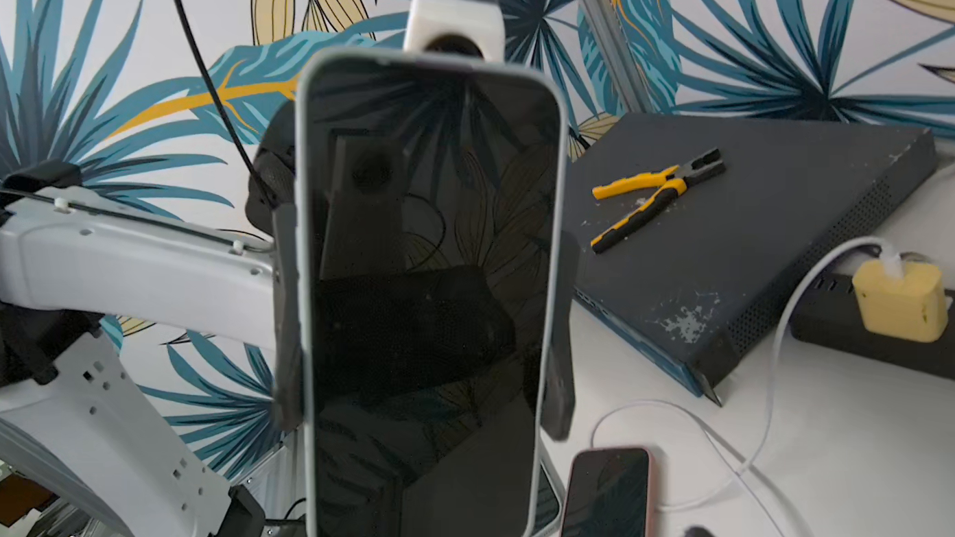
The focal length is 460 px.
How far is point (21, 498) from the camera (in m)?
1.117
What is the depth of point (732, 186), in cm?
49.6
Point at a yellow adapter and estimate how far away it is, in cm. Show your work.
Position in the image: (900, 303)
Endpoints: (897, 337), (903, 263)
Size in the image = sqrt((903 - 897)**2 + (337 - 263)**2) = 74 px
Physical size ~ 5.0 cm
Depth = focal length * physical size / size in the image = 460 * 5.0 / 74 = 31.1 cm
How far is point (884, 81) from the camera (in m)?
0.461
